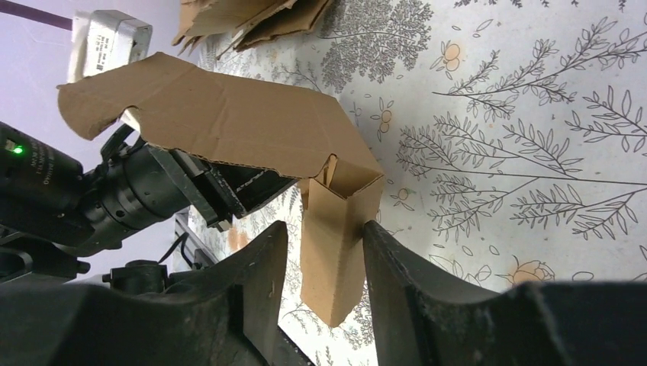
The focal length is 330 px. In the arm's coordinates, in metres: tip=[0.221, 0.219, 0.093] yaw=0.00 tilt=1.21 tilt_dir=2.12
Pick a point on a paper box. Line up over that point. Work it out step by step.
Paper box: at (241, 121)
Spot straight below the gripper: (324, 227)
Offset right in the image ~ -0.011 m
Offset up in the image ~ 0.046 m
Image right, in the arm's axes = (cos(yaw), sin(yaw)) = (cos(0.00), sin(0.00)) = (1.000, 0.000)
Image up, in the arm's axes = (-sin(yaw), cos(yaw)) = (0.000, 1.000)
Move = offset right * image right + offset up * image up = -0.011 * (1.000, 0.000) + 0.046 * (0.000, 1.000) = (-0.011, 0.046) m
Goal = tip + move = (0.221, 0.219) + (-0.011, 0.046) = (0.210, 0.265) m
Length of the move = sqrt((-0.011)**2 + 0.046**2) = 0.047 m
Lined up before the move (within 0.02 m)? 0.047 >= 0.02, so no
